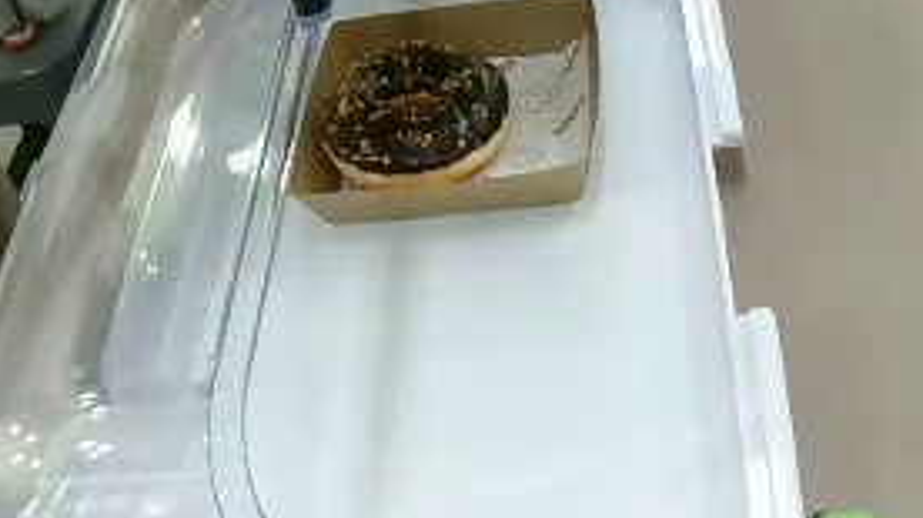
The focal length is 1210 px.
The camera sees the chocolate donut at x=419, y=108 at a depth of 58.0 cm.
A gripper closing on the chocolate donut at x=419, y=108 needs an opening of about 9.1 cm.
